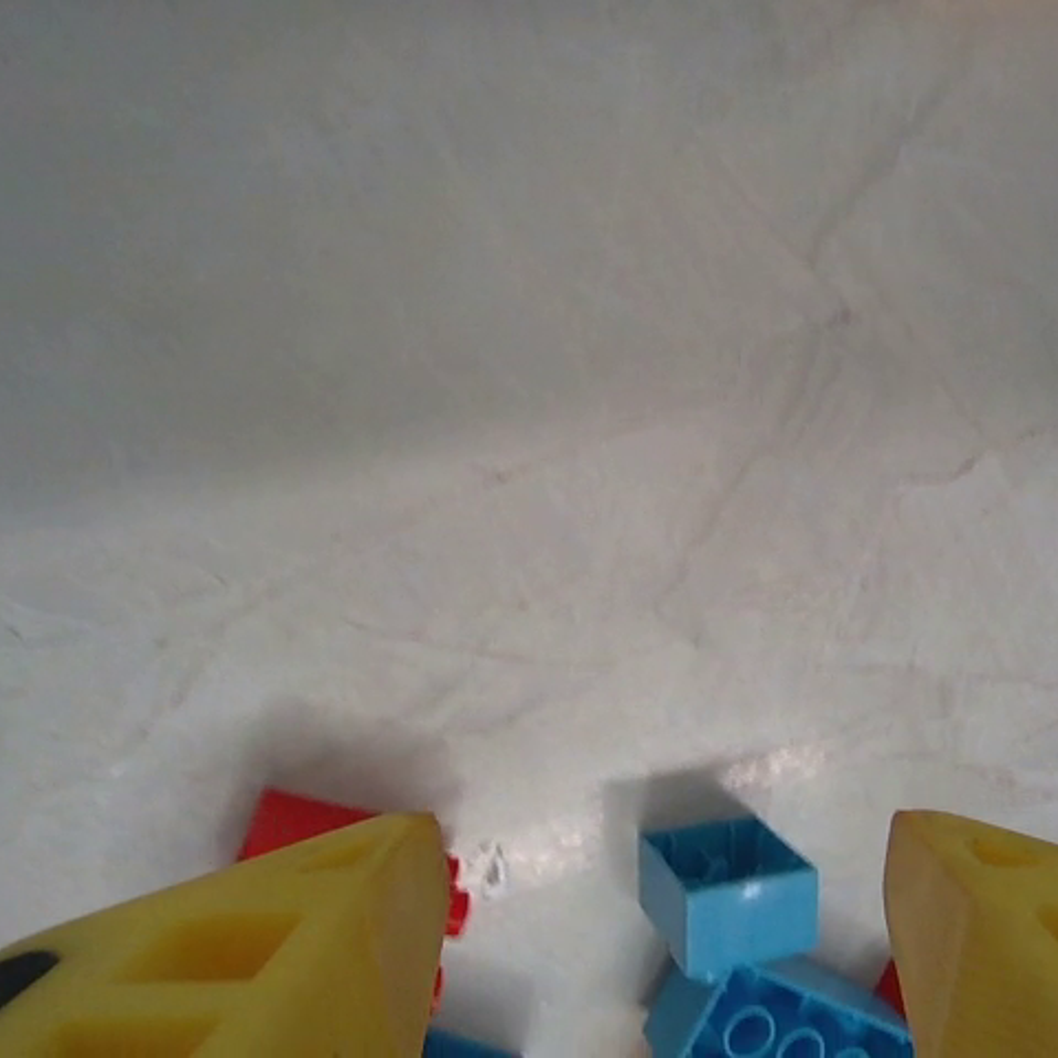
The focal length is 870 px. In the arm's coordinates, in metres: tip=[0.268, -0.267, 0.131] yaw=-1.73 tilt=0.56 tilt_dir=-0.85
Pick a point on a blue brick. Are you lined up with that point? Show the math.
Blue brick: pixel (726, 887)
Where the gripper would land: (480, 674)
Gap right in the picture ~ 0.047 m
Gap up in the picture ~ -0.044 m
Picture right, in the arm's axes = (cos(yaw), sin(yaw)) = (cos(-1.73), sin(-1.73)) = (-0.159, -0.987)
Picture up, in the arm's axes = (-sin(yaw), cos(yaw)) = (0.987, -0.159)
Move = gap right * picture right + gap up * picture up = 0.047 * (-0.159, -0.987) + (-0.044) * (0.987, -0.159) = (-0.051, -0.039) m
New position = tip + move = (0.268, -0.267) + (-0.051, -0.039) = (0.217, -0.306) m
Length of the move = sqrt((-0.051)**2 + (-0.039)**2) = 0.064 m
Lined up (within 0.02 m)? 0.064 >= 0.02, so no
